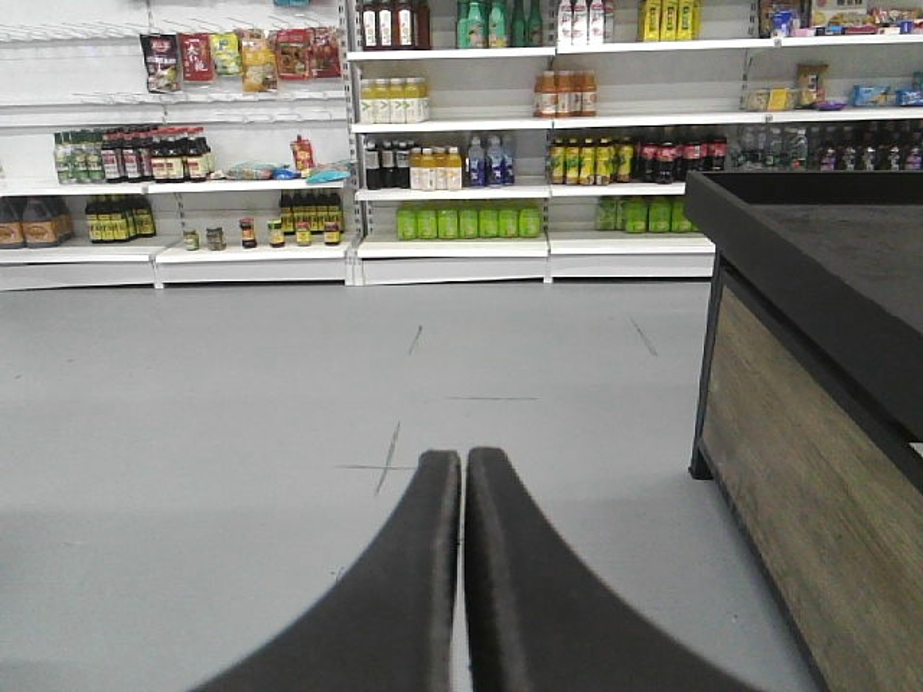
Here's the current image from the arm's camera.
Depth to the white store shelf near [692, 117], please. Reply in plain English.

Its depth is about 305.4 centimetres.

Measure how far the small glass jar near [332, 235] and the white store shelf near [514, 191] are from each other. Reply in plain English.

86.7 centimetres or so.

